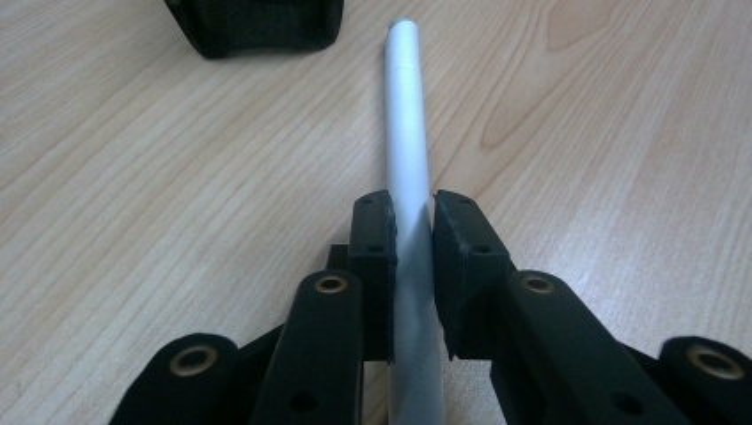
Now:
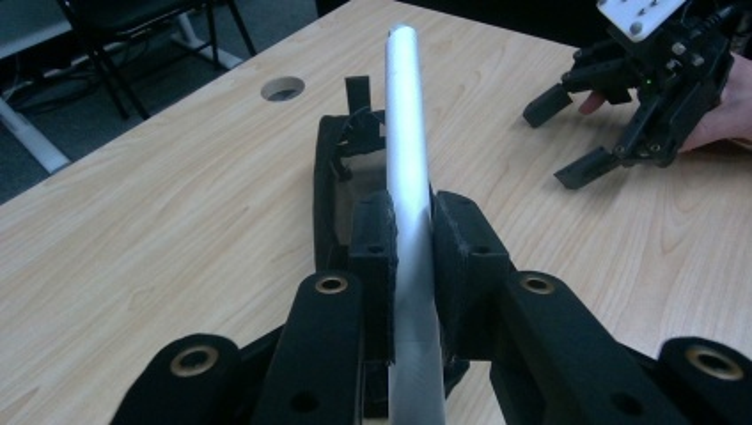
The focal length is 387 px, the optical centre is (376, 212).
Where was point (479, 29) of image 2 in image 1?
out of view
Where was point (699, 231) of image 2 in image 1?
out of view
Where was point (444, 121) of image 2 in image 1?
out of view
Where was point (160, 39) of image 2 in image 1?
out of view
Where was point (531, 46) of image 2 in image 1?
out of view
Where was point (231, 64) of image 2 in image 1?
out of view
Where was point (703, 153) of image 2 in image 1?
out of view
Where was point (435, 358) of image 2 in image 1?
on the gripper
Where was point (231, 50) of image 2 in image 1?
out of view
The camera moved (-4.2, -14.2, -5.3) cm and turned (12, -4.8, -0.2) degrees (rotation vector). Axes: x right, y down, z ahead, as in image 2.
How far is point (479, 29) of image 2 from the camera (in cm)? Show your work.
In image 1: out of view, so can't triangulate
Estimated depth: about 49.0 cm
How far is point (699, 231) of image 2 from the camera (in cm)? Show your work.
In image 1: out of view, so can't triangulate
Estimated depth: about 28.0 cm
